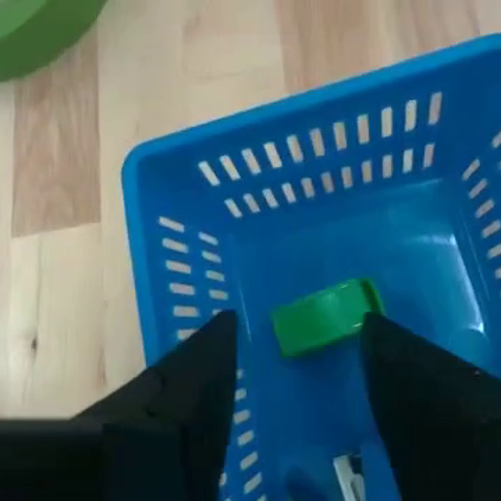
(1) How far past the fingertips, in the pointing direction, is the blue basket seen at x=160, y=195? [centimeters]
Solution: 3.7cm or so.
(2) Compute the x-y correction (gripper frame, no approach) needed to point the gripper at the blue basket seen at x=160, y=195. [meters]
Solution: Shift 0.040m left and 0.025m up.
